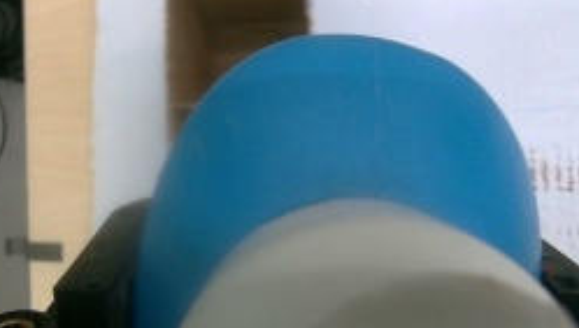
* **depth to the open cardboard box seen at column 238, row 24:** 50.0cm
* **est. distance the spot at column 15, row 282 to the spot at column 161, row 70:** 98.1cm
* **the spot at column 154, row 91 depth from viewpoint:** 52.1cm
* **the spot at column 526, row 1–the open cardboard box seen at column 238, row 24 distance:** 27.1cm
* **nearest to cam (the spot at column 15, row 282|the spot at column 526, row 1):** the spot at column 526, row 1
